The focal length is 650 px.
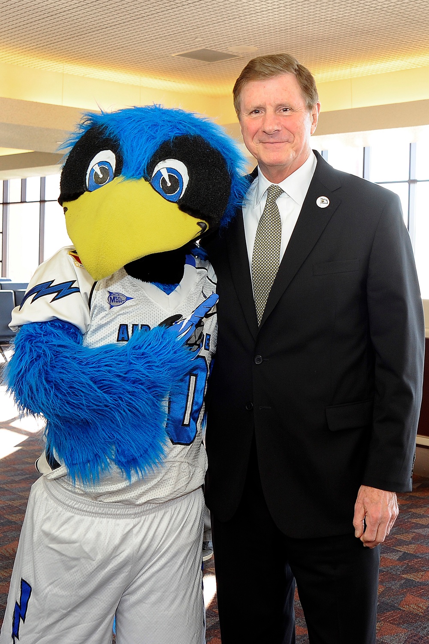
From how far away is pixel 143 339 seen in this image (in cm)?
132

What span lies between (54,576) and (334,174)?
1161 mm

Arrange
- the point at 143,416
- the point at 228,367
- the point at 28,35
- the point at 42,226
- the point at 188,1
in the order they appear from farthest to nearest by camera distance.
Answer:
the point at 42,226 → the point at 28,35 → the point at 188,1 → the point at 228,367 → the point at 143,416

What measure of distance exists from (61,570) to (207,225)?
81 cm

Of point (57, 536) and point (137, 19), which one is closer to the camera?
point (57, 536)

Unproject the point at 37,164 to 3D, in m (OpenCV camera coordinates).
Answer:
(-3.05, -2.72, 11.22)

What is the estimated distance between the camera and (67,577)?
4.52 ft

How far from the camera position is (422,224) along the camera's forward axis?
36.8ft

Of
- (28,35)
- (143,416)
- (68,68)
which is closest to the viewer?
(143,416)

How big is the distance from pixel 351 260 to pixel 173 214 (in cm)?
45

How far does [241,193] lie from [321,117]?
20.8ft

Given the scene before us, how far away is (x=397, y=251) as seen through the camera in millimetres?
1509

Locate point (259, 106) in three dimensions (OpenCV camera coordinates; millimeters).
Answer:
(116, -557, 1677)

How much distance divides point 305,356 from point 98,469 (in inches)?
21.7

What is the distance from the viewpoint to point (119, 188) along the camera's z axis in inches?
52.7

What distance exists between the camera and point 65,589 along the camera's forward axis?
4.52ft

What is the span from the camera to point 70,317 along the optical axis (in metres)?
1.35

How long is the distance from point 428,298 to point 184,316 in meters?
4.11

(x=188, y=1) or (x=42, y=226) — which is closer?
(x=188, y=1)

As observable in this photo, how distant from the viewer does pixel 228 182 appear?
1.47m

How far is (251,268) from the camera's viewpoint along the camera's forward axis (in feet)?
5.39

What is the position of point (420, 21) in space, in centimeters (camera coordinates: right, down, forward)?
(177, -258, 557)
